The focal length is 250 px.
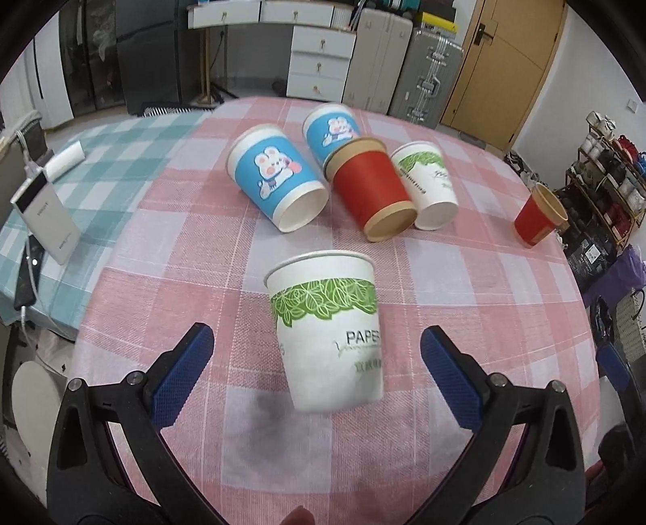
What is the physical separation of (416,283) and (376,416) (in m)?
0.125

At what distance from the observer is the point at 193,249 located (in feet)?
0.673

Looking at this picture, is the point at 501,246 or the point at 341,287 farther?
the point at 501,246

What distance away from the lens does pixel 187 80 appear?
1227 mm

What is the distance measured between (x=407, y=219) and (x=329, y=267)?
0.123 m

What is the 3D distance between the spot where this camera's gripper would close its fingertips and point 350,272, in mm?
31

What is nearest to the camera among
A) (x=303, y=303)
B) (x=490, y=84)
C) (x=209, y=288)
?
(x=303, y=303)

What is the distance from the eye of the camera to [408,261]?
0.234 metres

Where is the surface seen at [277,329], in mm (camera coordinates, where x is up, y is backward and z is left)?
(-43, -138, 23)

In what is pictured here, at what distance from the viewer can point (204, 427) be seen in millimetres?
125

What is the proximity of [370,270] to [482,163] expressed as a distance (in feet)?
1.571

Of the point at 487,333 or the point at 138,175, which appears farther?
the point at 138,175

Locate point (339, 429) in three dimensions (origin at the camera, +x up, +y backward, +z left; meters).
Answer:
(-0.120, -0.140, -0.015)

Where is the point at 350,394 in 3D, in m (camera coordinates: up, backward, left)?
(-0.070, -0.111, -0.017)

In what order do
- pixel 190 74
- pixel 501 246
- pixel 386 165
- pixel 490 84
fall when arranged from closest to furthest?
pixel 386 165, pixel 501 246, pixel 190 74, pixel 490 84

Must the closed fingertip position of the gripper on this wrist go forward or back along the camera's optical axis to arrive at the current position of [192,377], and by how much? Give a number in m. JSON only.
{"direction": "back", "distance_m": 0.046}

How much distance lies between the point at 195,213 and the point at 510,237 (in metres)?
0.424

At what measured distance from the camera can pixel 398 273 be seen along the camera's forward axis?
0.735ft

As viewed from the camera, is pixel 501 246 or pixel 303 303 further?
pixel 501 246

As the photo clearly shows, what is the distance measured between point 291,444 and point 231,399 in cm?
5.1

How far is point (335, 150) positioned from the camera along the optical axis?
22.7cm

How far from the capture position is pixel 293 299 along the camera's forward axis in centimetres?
13.0

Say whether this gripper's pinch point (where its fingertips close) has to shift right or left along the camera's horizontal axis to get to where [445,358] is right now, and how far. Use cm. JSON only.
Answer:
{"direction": "right", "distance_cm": 5.2}

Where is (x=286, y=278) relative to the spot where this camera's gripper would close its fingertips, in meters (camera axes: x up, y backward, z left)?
(0.022, -0.005, 0.017)

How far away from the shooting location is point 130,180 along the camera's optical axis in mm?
365

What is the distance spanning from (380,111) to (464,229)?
1.462 meters

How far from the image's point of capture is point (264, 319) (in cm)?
18.0
